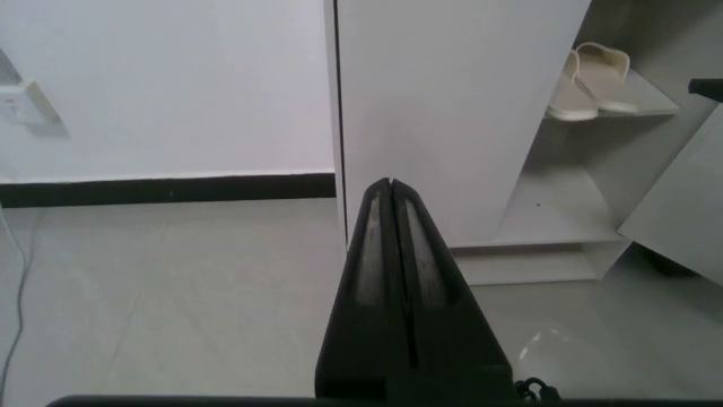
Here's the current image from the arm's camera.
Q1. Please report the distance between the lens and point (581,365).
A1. About 0.684 m.

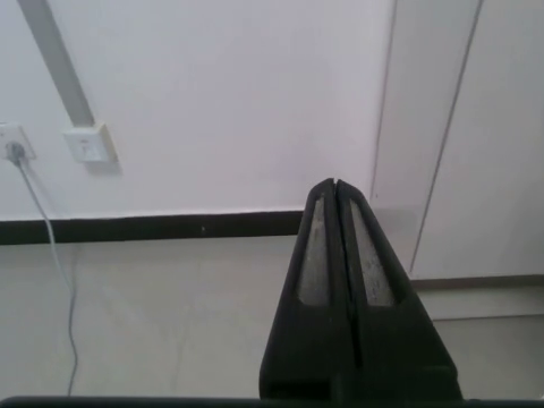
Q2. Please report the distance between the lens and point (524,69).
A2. About 0.416 m.

